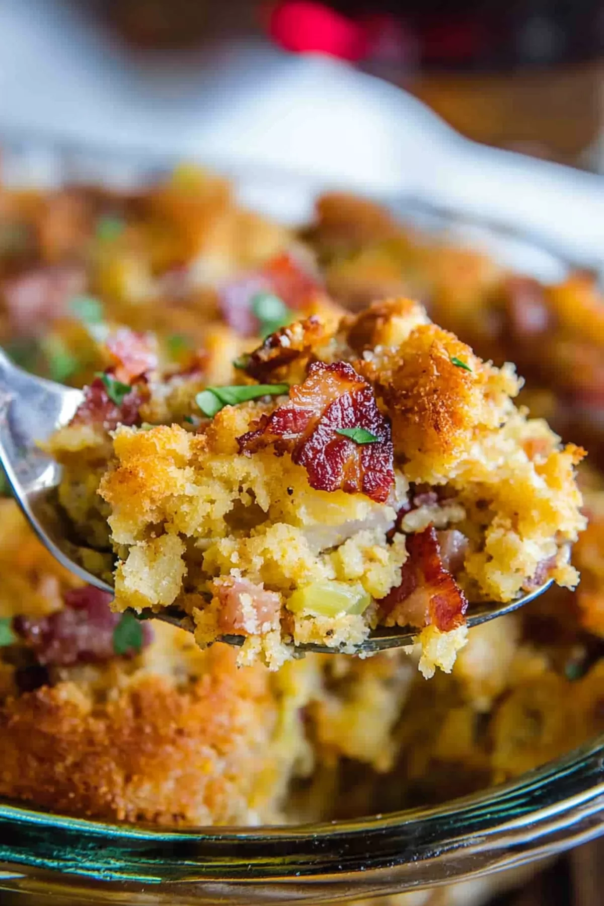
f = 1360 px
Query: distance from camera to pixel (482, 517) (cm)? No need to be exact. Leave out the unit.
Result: 22
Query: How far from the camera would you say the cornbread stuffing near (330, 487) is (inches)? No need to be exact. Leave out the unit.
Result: 8
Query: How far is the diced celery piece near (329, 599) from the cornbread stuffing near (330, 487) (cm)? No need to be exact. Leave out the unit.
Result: 2
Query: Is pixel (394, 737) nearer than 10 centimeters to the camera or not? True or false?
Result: False.
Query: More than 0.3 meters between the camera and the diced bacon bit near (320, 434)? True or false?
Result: False.
